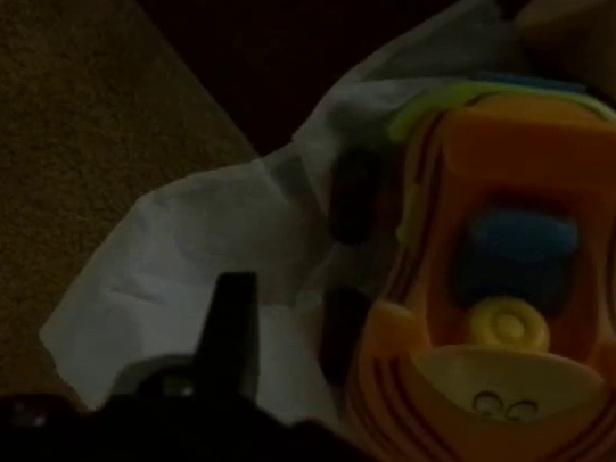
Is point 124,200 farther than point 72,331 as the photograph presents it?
Yes

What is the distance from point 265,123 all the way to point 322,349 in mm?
72

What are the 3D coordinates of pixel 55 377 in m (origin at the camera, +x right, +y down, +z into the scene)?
(-0.083, 0.048, 0.280)

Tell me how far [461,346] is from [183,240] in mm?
90

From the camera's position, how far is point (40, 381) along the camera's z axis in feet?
0.921

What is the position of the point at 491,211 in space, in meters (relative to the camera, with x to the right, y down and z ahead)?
(0.044, -0.005, 0.198)

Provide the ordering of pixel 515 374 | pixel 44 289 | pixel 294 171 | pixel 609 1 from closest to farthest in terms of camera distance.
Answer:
pixel 515 374 < pixel 609 1 < pixel 294 171 < pixel 44 289

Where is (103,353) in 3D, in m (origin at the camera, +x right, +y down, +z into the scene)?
(-0.054, 0.032, 0.224)

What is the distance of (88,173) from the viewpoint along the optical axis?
0.853ft

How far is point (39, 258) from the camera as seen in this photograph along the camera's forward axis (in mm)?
270

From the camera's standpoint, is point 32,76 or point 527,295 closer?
point 527,295

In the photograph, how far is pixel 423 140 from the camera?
20.6 centimetres

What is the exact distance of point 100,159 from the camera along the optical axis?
25.8 cm

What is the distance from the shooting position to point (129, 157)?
25.7 cm

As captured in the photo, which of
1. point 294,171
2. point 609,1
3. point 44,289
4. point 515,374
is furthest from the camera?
point 44,289

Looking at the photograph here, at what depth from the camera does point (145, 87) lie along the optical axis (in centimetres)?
25.5

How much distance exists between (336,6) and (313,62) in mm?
18

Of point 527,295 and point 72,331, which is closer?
point 527,295

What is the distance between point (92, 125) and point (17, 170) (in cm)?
3.0

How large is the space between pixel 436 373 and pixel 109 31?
0.142m

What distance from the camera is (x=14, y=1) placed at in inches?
9.88

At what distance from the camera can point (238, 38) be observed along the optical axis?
25.4 centimetres

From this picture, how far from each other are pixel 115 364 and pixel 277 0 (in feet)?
0.379
